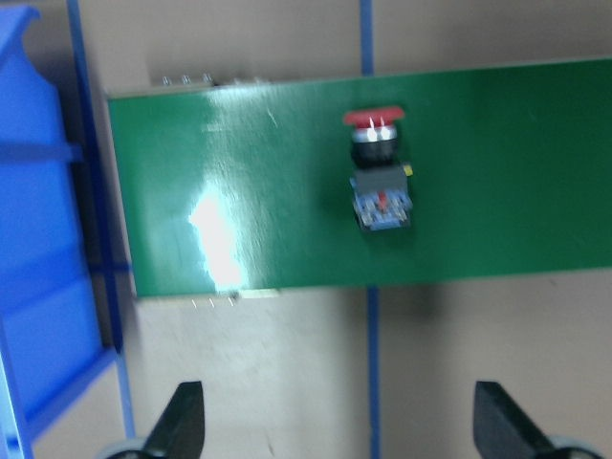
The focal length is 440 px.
**Question:** How far does the spot at (13, 429) lie from the point of view of this shot in m?
**Answer:** 0.284

**Question:** How far does the spot at (501, 174) lie from the point of view of this shot in m?
**Answer:** 0.315

**Question:** How far does the spot at (408, 445) lie from the point of view of this shot in m?
**Answer:** 0.431

**Question:** How far does the spot at (82, 421) lie from the point of view of this shot in m?
**Answer:** 0.440

